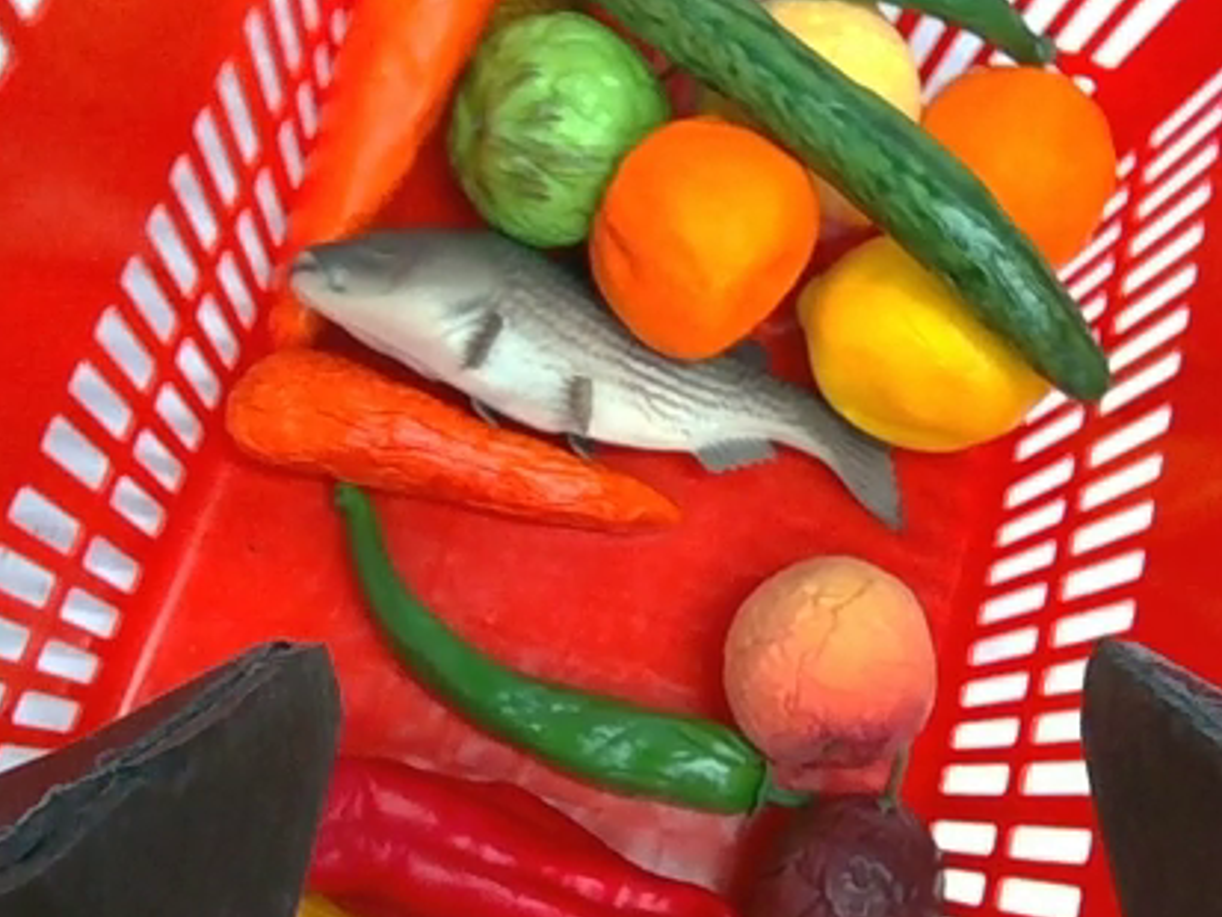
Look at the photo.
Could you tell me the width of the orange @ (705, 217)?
About 6.2 centimetres.

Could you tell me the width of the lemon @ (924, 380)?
About 5.3 centimetres.

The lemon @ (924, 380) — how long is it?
Approximately 7.5 centimetres.

